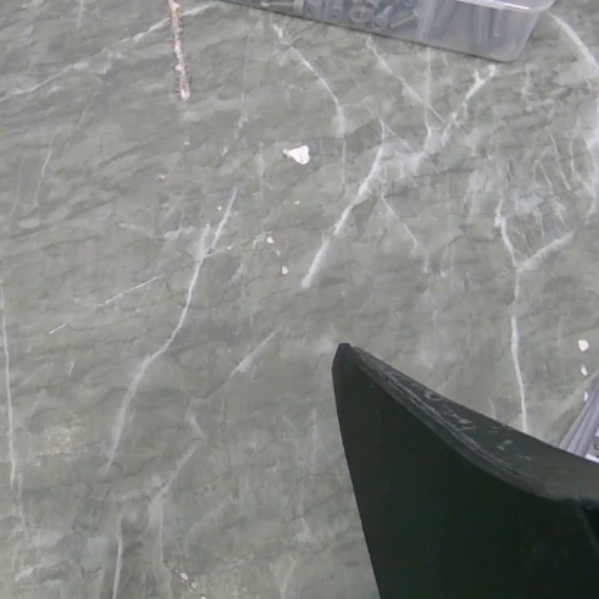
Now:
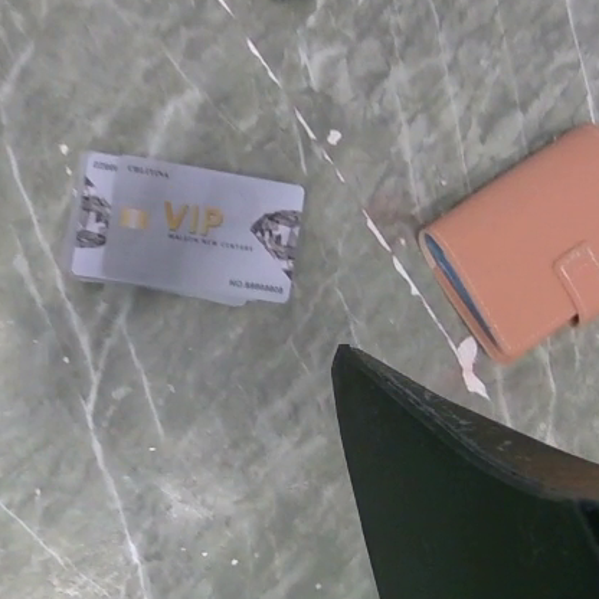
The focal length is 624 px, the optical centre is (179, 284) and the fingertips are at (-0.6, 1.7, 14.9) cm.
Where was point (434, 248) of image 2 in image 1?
out of view
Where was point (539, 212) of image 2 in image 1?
out of view
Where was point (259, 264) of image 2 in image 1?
out of view
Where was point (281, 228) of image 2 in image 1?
out of view
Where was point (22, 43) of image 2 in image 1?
[558, 230]
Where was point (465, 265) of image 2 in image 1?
out of view
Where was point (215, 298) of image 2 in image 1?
out of view
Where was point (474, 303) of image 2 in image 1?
out of view
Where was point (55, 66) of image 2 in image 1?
[592, 261]
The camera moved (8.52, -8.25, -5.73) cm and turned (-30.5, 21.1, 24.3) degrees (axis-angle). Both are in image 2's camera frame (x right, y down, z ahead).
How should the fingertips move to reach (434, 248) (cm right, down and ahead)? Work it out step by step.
In image 1: out of view, so can't triangulate
Estimated depth: about 29.0 cm
Right of the camera = (x - centre x) * depth / focal length = (434 - 179) * 29.0 / 624 = 11.9 cm
Down from the camera = (y - centre y) * depth / focal length = (248 - 284) * 29.0 / 624 = -1.7 cm
Offset = (right, down, depth) - fingertips = (11.9, -1.7, 29.0) - (-0.6, 1.7, 14.9) = (12.5, -3.4, 14.1) cm
Would the fingertips close on that exact spot? no
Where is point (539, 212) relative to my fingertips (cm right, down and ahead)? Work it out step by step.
In image 1: out of view, so can't triangulate
Estimated depth: about 29.1 cm
Right of the camera = (x - centre x) * depth / focal length = (539 - 179) * 29.1 / 624 = 16.8 cm
Down from the camera = (y - centre y) * depth / focal length = (212 - 284) * 29.1 / 624 = -3.4 cm
Offset = (right, down, depth) - fingertips = (16.8, -3.4, 29.1) - (-0.6, 1.7, 14.9) = (17.4, -5.1, 14.2) cm
Would the fingertips close on that exact spot? no
